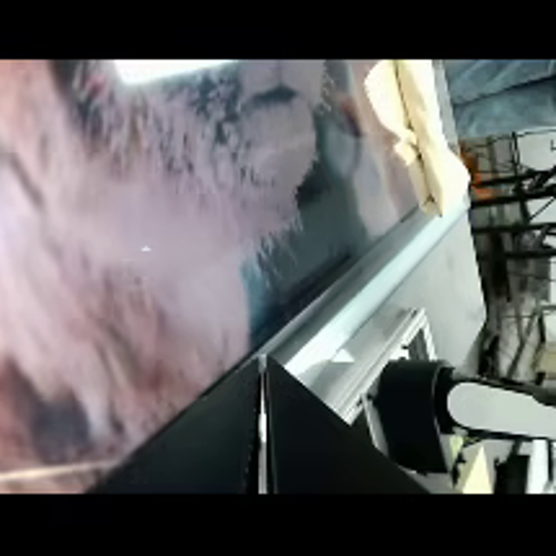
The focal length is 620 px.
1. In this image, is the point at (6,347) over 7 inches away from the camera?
Yes.
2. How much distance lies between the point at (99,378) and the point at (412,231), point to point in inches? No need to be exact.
25
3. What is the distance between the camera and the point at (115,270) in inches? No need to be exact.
18
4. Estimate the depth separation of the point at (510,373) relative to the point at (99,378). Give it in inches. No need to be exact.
144
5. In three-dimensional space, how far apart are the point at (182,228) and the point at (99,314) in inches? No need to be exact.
5
